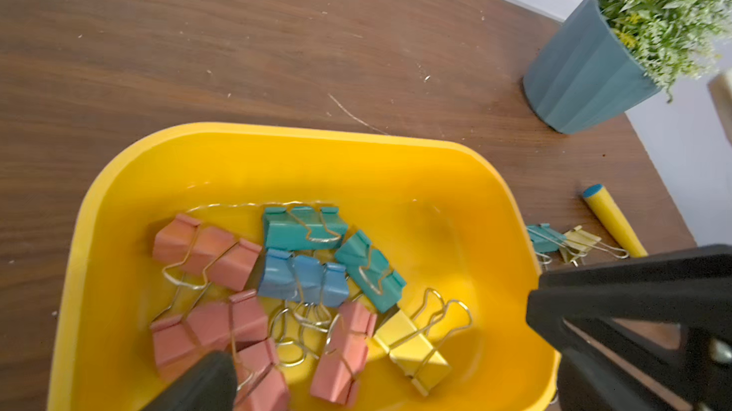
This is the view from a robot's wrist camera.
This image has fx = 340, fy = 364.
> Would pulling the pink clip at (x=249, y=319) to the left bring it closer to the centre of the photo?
No.
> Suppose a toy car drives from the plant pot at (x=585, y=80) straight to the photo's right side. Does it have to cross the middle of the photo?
No.
